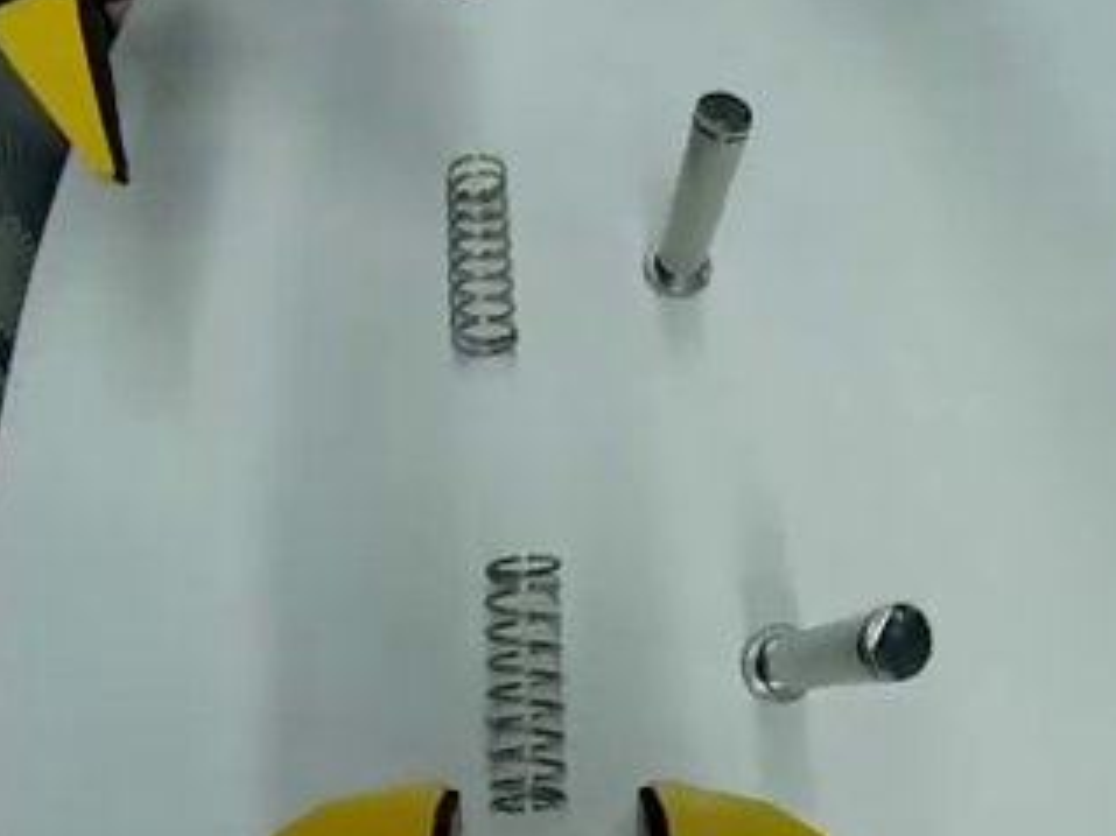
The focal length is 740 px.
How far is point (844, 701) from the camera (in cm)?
14.4
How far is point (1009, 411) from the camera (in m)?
0.166
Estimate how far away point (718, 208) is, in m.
0.148
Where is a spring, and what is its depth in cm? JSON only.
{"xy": [530, 771], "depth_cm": 14.0}
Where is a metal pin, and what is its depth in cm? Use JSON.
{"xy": [676, 271], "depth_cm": 17.1}
